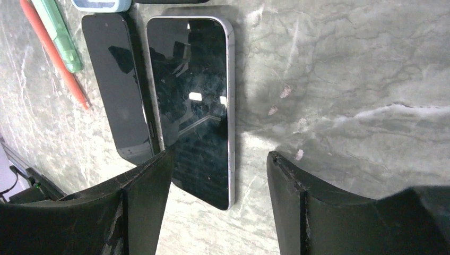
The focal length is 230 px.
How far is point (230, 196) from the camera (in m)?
0.18
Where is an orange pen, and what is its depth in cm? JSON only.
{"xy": [44, 38], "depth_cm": 25.8}
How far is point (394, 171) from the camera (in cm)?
11.4
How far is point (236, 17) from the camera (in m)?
0.13
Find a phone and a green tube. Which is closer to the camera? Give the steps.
Phone: pixel (191, 41), depth: about 14.2 cm
Green tube: pixel (63, 48), depth: about 23.7 cm
Comparison: 14.2 < 23.7
Closer: phone
